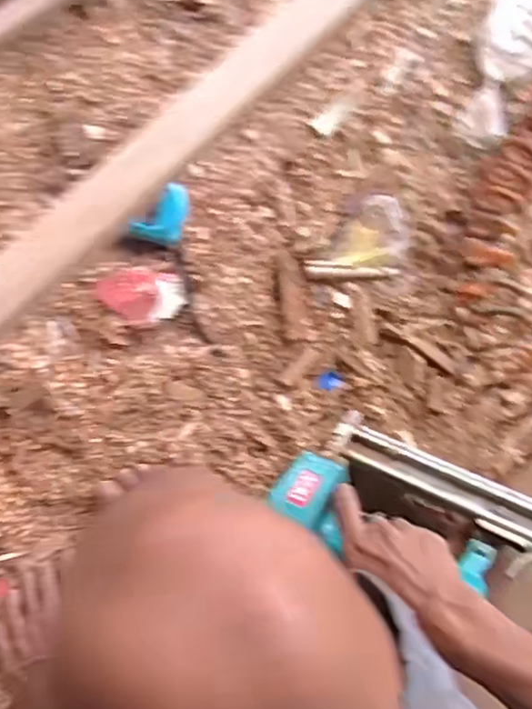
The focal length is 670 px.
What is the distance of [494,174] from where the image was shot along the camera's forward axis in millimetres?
741

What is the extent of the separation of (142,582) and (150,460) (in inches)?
16.96

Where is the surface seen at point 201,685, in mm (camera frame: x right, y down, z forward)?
(-18, 94, 178)

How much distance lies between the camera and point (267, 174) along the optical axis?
27.70 inches

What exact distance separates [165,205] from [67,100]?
0.152 meters

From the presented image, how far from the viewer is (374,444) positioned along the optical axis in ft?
2.040

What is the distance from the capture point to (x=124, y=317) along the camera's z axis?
626mm

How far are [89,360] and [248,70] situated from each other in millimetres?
362

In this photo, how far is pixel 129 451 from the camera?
1.985 feet

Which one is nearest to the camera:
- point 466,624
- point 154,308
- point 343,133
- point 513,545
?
point 466,624

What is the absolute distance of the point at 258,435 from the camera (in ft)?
2.127

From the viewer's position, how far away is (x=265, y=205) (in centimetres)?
68.0

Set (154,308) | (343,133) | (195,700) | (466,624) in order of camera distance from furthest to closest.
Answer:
1. (343,133)
2. (154,308)
3. (466,624)
4. (195,700)

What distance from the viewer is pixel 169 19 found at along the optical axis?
2.349 ft

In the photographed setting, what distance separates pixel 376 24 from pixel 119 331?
0.424m

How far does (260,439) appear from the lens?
64.8cm

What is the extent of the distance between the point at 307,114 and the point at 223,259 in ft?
0.596

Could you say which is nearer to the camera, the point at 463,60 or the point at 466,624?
the point at 466,624

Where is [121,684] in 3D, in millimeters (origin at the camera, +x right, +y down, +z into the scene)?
(-42, 96, 180)

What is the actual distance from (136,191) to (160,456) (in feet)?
1.182

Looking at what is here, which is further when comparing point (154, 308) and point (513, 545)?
point (154, 308)

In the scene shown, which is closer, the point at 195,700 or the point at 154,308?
the point at 195,700

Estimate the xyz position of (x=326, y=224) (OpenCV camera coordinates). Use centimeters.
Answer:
(5.7, -12.5, 69.0)
